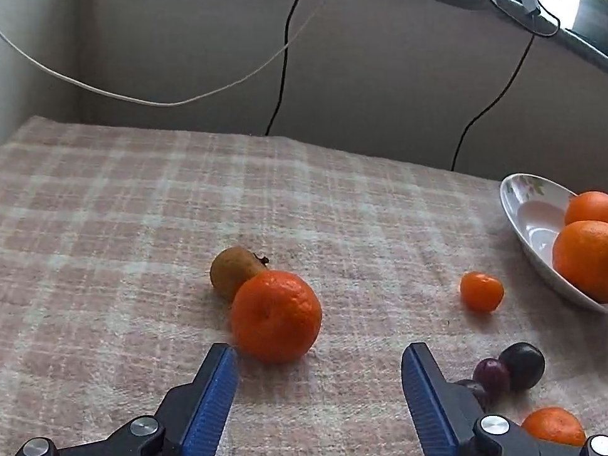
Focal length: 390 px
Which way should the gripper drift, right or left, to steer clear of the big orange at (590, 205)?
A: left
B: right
A
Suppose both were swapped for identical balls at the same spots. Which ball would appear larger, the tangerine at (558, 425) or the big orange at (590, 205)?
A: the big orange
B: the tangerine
B
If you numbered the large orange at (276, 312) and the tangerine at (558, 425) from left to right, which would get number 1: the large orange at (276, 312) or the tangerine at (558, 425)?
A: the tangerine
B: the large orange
B
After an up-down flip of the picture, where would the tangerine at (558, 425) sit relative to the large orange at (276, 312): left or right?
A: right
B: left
A
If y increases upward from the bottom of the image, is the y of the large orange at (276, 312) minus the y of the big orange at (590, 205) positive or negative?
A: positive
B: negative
B
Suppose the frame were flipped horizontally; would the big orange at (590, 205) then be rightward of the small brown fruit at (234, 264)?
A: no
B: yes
A
